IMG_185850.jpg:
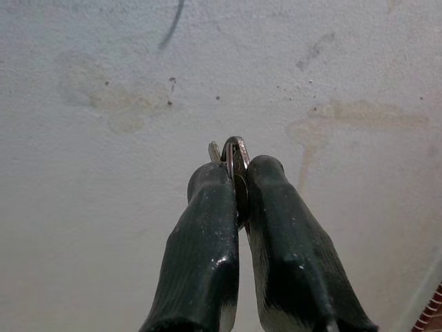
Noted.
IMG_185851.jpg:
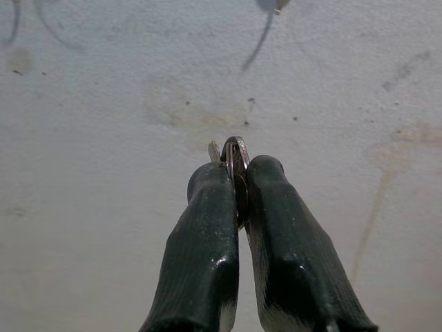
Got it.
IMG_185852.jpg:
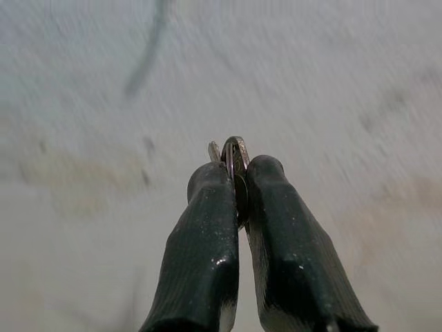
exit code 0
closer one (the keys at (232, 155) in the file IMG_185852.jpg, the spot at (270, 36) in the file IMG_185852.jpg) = The keys at (232, 155) in the file IMG_185852.jpg.
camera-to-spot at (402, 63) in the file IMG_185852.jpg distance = 13.8cm.
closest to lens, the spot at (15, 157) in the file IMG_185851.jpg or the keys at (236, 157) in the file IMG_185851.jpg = The keys at (236, 157) in the file IMG_185851.jpg.
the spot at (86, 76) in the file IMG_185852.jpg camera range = 14.6cm.
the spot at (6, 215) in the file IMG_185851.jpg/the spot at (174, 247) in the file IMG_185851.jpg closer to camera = The spot at (174, 247) in the file IMG_185851.jpg.
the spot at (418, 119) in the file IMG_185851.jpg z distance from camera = 28.7cm.
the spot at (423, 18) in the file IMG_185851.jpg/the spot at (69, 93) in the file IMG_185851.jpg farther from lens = The spot at (69, 93) in the file IMG_185851.jpg.
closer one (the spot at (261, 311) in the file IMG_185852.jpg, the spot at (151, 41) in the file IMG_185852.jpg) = The spot at (261, 311) in the file IMG_185852.jpg.
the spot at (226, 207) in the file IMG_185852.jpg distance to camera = 6.9cm.
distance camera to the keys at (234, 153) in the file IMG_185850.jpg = 10.2cm.
